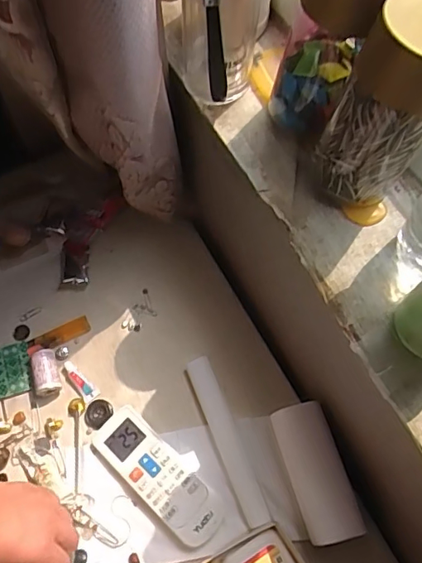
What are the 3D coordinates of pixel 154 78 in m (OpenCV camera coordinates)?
(-0.046, -0.163, 0.395)

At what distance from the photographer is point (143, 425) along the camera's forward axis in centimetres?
52.8

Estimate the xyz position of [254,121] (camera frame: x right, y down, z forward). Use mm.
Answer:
(41, -151, 470)

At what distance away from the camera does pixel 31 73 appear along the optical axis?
1.320 ft

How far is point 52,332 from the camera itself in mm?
577

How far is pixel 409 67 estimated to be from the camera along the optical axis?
328 millimetres

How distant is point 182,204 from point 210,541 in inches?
14.86

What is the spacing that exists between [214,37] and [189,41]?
7.4cm

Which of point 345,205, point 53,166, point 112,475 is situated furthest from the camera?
point 53,166

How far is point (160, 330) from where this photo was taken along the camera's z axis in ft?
1.934

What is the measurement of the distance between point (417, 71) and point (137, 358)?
0.399m

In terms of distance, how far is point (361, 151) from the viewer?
37.5cm

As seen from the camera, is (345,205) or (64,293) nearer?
(345,205)

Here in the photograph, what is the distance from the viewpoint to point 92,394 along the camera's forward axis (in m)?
0.555

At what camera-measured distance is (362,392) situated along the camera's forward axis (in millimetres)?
544

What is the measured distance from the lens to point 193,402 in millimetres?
555

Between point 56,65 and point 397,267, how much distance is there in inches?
12.85

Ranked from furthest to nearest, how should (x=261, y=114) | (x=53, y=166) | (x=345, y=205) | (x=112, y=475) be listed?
(x=53, y=166) > (x=112, y=475) > (x=261, y=114) > (x=345, y=205)

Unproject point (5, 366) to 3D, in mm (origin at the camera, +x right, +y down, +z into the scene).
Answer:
(-233, 96, 558)

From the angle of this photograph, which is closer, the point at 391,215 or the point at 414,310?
the point at 414,310

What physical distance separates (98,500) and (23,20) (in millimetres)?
441

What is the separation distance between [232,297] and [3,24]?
14.51 inches

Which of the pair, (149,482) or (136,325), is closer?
(149,482)
